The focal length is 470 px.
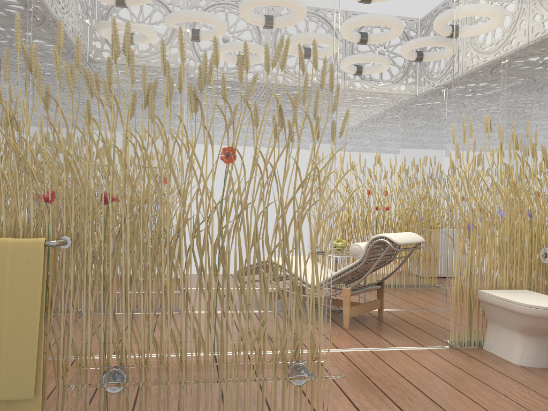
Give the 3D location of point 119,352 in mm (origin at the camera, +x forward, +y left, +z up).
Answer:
(1847, 601, -572)

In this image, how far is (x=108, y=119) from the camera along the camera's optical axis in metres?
1.84

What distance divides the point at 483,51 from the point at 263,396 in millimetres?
2938

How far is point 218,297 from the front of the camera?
192 cm

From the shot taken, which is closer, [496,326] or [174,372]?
[174,372]

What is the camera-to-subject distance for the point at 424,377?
287cm

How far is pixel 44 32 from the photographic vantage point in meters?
1.79

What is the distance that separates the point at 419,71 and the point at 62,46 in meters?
6.61

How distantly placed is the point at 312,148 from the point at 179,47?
2.20ft

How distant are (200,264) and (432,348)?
231cm

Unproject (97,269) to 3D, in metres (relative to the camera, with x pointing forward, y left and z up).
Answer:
(1.83, 0.68, -0.25)

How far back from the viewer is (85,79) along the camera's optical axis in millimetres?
1822

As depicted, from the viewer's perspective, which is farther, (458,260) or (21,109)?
(458,260)

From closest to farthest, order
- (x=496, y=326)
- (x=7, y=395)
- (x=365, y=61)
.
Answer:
(x=7, y=395), (x=496, y=326), (x=365, y=61)

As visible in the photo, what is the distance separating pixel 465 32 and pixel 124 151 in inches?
109

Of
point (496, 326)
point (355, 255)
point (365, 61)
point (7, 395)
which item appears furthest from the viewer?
point (365, 61)

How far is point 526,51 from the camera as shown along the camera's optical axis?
11.7 feet

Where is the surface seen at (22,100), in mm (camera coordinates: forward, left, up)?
(1782, 945, 393)

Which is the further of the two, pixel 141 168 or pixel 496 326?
pixel 496 326

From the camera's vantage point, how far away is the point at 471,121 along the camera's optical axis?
137 inches

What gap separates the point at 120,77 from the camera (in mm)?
1846

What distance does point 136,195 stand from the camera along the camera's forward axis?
186 centimetres

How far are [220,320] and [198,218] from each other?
1.38 ft
